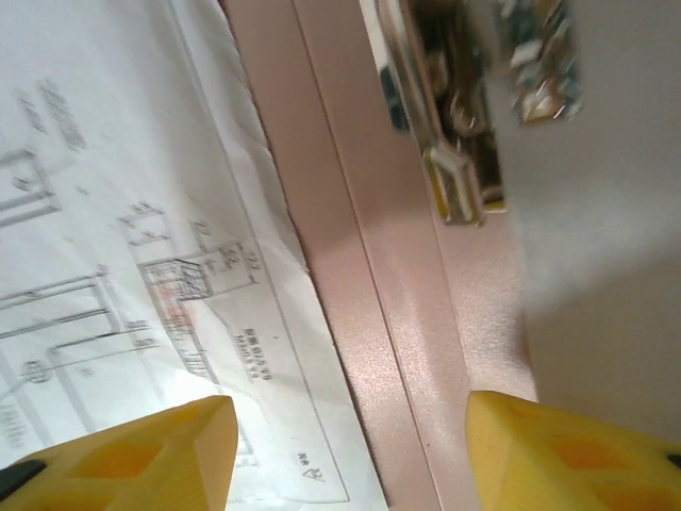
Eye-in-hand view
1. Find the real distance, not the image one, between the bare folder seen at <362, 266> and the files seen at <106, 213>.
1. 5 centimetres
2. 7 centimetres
2.
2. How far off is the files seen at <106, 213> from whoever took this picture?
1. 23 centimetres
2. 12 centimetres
2.
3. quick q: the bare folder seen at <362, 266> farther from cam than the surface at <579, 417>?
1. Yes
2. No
1.
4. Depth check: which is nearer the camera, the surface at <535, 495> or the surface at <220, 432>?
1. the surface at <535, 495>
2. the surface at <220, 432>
1.
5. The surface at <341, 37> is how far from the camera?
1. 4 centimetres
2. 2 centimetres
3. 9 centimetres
3.
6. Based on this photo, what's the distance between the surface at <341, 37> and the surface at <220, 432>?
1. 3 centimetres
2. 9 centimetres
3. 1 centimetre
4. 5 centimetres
2.
